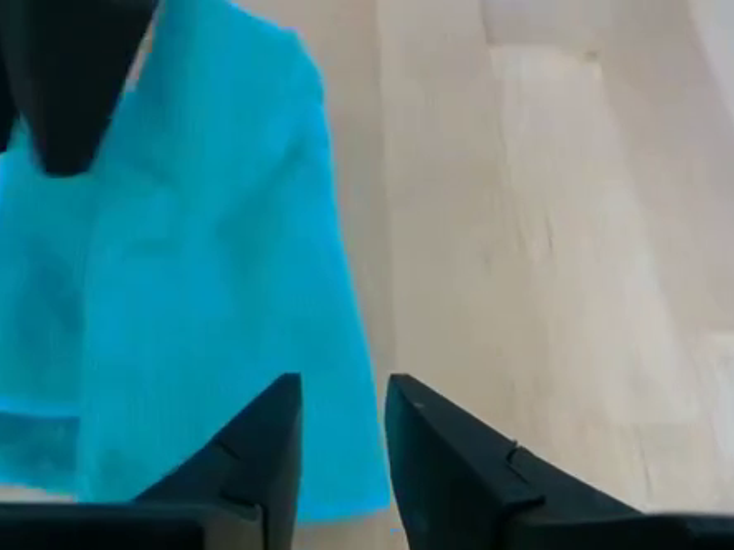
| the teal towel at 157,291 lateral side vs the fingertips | Left |
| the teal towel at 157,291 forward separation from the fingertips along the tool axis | 0.068 meters |
